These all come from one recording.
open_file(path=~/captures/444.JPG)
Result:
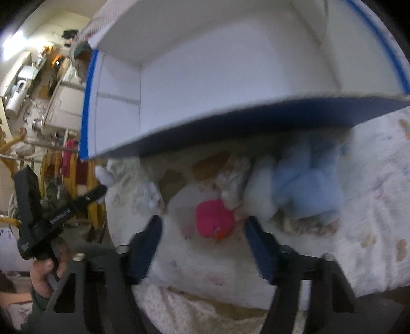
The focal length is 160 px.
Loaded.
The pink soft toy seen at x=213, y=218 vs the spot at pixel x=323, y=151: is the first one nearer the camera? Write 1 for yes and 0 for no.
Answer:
0
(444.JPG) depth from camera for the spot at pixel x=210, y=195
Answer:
roughly 0.190 m
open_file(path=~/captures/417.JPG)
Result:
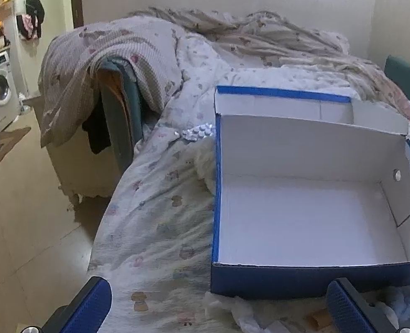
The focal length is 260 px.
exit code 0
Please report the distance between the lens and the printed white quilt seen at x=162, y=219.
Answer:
roughly 0.404 m
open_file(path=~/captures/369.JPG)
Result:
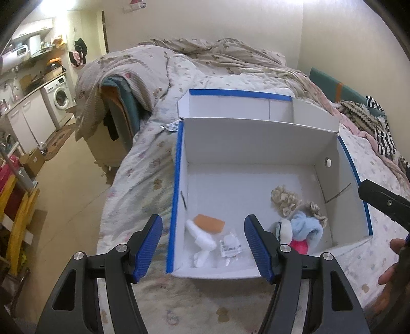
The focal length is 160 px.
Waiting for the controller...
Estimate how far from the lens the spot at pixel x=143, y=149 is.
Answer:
roughly 0.413 m
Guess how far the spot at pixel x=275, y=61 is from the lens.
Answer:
roughly 1.033 m
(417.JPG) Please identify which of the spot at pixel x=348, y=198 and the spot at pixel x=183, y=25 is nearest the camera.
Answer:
the spot at pixel x=348, y=198
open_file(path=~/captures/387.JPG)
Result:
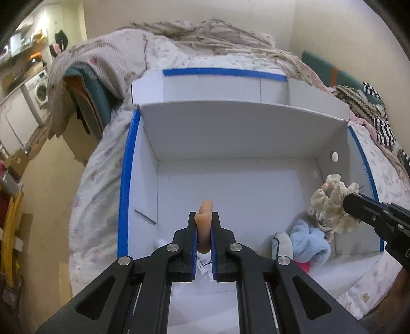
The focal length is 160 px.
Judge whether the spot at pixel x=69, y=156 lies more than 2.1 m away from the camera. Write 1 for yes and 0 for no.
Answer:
0
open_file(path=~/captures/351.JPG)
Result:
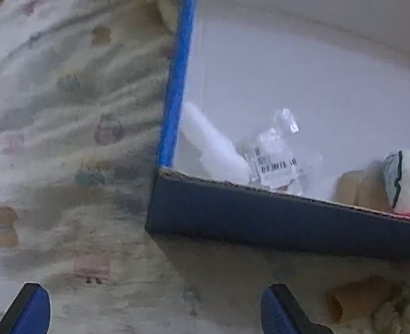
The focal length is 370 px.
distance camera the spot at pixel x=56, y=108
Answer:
roughly 0.265 m
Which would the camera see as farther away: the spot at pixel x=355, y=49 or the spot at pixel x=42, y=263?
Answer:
the spot at pixel x=355, y=49
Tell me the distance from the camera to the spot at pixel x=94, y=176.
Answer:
roughly 0.237 m
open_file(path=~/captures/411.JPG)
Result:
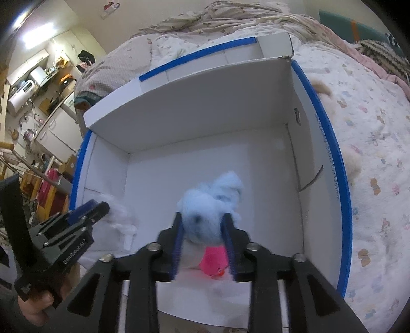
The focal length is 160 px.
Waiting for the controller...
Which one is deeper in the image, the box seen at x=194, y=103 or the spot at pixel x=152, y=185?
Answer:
the spot at pixel x=152, y=185
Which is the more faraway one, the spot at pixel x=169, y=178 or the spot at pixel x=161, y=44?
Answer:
the spot at pixel x=161, y=44
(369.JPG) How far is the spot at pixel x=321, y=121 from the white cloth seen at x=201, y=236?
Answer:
roughly 0.387 m
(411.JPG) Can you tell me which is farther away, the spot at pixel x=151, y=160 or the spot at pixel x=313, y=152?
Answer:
the spot at pixel x=151, y=160
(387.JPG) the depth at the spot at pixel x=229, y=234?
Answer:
roughly 0.092 m
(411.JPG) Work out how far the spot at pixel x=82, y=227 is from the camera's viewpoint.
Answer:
roughly 0.132 m
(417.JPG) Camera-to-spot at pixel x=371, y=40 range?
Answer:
roughly 1.527 m
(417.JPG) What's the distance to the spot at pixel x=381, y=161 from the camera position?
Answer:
roughly 0.393 m
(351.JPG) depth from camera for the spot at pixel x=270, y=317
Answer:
roughly 0.104 m
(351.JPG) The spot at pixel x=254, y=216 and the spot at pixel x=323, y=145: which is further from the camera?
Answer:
the spot at pixel x=323, y=145
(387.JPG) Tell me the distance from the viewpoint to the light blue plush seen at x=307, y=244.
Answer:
roughly 0.153 m
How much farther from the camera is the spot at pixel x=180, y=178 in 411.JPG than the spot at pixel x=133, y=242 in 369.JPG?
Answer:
0.177 m
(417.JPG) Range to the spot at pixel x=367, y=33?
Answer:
roughly 1.503 m
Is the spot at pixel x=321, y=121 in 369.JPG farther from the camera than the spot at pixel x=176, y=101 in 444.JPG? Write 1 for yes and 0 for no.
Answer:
1
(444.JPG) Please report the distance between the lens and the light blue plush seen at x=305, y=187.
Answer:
roughly 0.098 m
